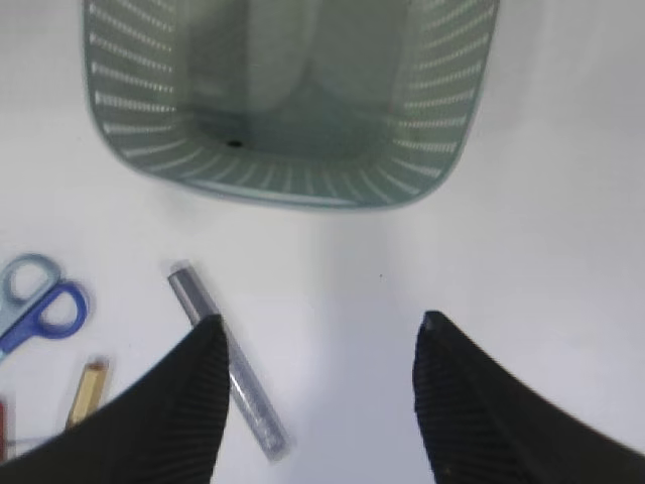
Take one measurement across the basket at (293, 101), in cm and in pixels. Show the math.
Real size ≈ 15.3 cm
Edge pixels: (90, 104), (477, 104)
Size in pixels = 477 − 90 = 387 px
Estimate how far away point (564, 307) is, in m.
0.301
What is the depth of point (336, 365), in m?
0.300
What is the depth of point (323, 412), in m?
0.303
